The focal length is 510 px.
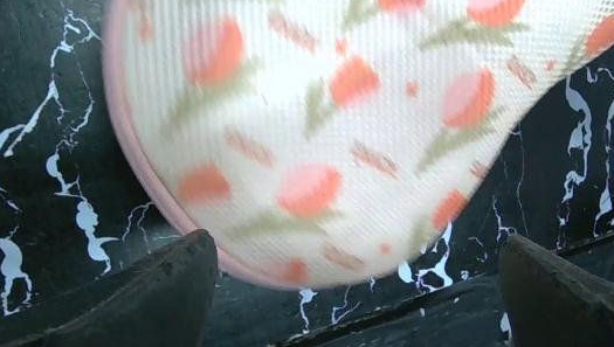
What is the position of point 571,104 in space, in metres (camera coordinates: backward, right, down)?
(-0.332, 0.183, -0.048)

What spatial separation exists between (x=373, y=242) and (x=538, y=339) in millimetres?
127

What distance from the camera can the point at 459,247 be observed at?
12.44 inches

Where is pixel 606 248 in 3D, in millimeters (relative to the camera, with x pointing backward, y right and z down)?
(-368, 233, 58)

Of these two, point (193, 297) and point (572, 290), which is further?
point (193, 297)

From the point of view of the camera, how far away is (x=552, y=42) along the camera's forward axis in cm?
22.8

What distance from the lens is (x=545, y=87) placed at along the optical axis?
0.235 m

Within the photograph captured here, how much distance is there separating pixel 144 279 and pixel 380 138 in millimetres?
144

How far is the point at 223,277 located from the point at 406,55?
0.469 feet

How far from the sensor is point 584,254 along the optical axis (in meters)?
0.361

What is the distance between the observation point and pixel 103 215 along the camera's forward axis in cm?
24.1

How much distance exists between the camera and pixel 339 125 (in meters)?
0.227

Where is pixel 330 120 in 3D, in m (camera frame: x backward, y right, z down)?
(-0.226, 0.011, -0.023)

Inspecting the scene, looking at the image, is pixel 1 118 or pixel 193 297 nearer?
pixel 193 297

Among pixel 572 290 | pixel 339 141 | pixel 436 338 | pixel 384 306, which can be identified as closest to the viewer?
pixel 572 290

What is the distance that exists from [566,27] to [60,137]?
0.235 metres

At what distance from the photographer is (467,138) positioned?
0.754ft

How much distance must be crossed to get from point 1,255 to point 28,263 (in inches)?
0.42

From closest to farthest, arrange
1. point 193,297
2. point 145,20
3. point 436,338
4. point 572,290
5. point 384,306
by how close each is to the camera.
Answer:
1. point 572,290
2. point 193,297
3. point 145,20
4. point 384,306
5. point 436,338

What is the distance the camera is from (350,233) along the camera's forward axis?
9.14 inches

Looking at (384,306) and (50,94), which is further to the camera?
(384,306)

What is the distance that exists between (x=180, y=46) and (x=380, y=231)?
11.8 centimetres

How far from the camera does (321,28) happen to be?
22.0cm
